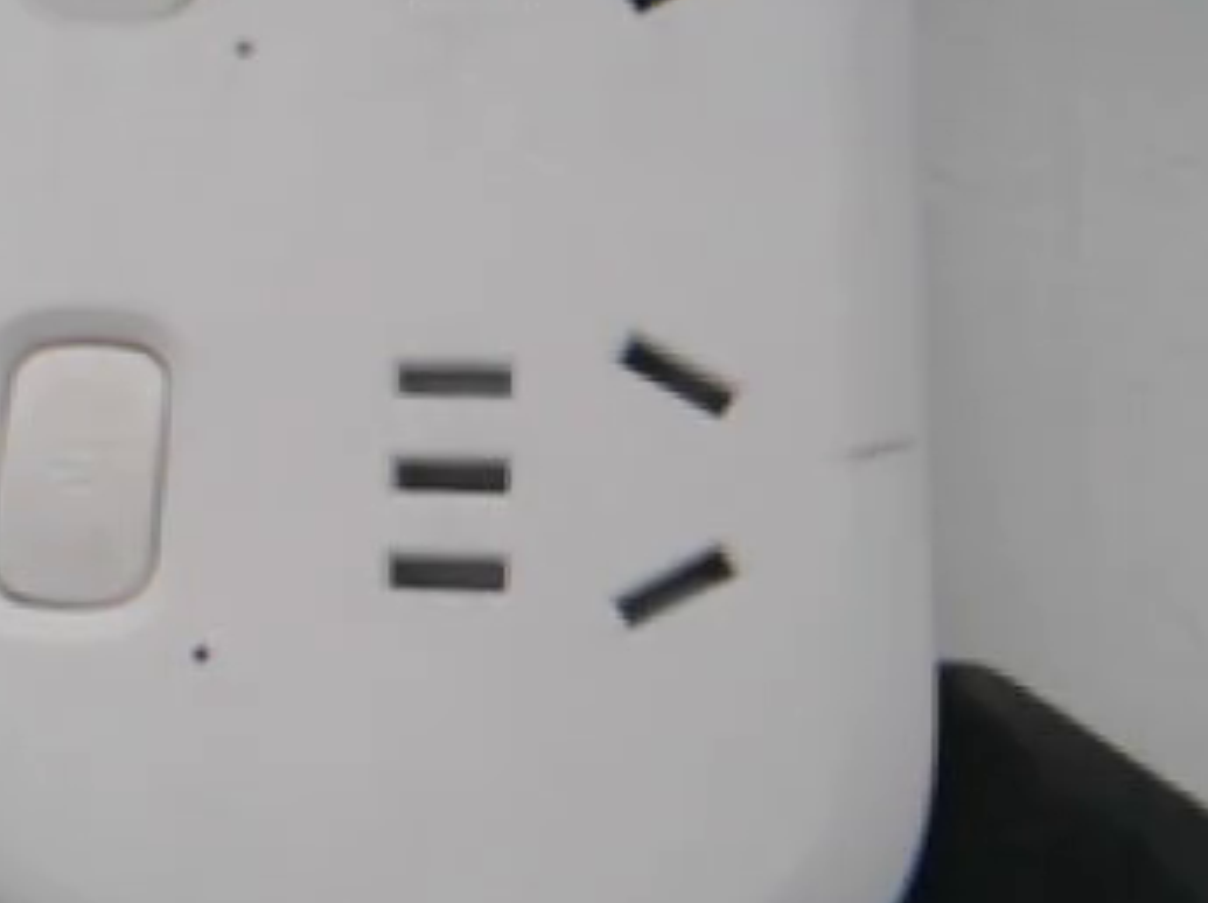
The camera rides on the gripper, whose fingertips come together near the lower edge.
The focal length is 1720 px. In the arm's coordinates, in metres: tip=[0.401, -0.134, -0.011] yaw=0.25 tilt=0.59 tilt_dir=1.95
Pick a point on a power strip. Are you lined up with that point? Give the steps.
Power strip: at (390, 596)
Spot straight below the gripper: (388, 864)
Error right in the picture ≈ 0.001 m
Error up in the picture ≈ 0.016 m
Picture right, in the arm's axes = (cos(yaw), sin(yaw)) = (cos(0.25), sin(0.25)) = (0.969, 0.247)
Picture up, in the arm's axes = (-sin(yaw), cos(yaw)) = (-0.247, 0.969)
Move = error right · picture right + error up · picture up = 0.001 · (0.969, 0.247) + 0.016 · (-0.247, 0.969) = (-0.003, 0.016) m
New position = tip + move = (0.401, -0.134) + (-0.003, 0.016) = (0.398, -0.118) m
Length of the move = √((-0.003)² + 0.016²) = 0.016 m
Lined up (within 0.02 m)? 0.016 < 0.02, so yes
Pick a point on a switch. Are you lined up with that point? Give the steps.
Switch: at (85, 411)
Spot straight below the gripper: (388, 864)
Error right in the picture ≈ -0.019 m
Error up in the picture ≈ 0.030 m
Picture right, in the arm's axes = (cos(yaw), sin(yaw)) = (cos(0.25), sin(0.25)) = (0.969, 0.247)
Picture up, in the arm's axes = (-sin(yaw), cos(yaw)) = (-0.247, 0.969)
Move = error right · picture right + error up · picture up = -0.019 · (0.969, 0.247) + 0.030 · (-0.247, 0.969) = (-0.026, 0.024) m
New position = tip + move = (0.401, -0.134) + (-0.026, 0.024) = (0.375, -0.110) m
Length of the move = √((-0.026)² + 0.024²) = 0.035 m
Lined up (within 0.02 m)? 0.035 ≥ 0.02, so no
